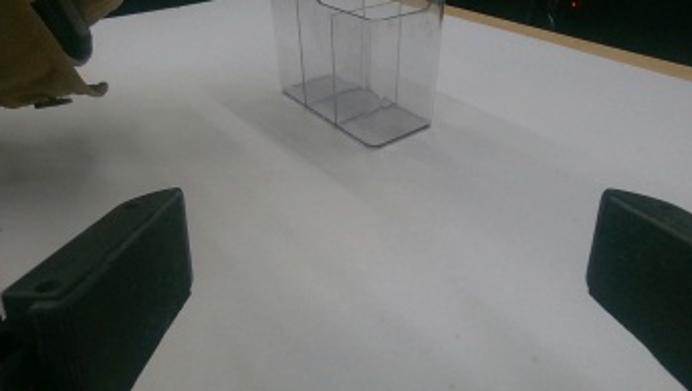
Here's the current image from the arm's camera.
Q1. Point (218, 234) nearer to the lens than point (374, 89)? Reply YES or NO.
A1. YES

Q2. Point (440, 144) — depth?
A2. I'd estimate 30.5cm.

Q3. How far apart are point (222, 208) and point (346, 216) in real space, point to point?
A3. 7.1cm or so.

Q4. camera to point (222, 208) distance pls
A4. I'd say 25.1cm.

Q5. How far into the scene is point (434, 33), counting from the camera?
A5. About 27.7cm.

Q6. Report the depth value at point (279, 47).
A6. Point (279, 47) sits about 34.0cm away.

